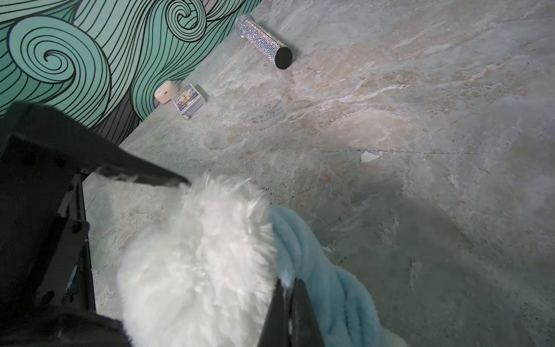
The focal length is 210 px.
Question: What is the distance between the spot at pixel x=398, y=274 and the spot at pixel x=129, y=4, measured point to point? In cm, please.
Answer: 71.7 cm

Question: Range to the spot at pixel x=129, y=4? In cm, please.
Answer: 51.1 cm

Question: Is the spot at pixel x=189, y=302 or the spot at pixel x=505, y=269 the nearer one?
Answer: The spot at pixel x=189, y=302

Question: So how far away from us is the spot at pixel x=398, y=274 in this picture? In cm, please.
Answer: 18.6 cm

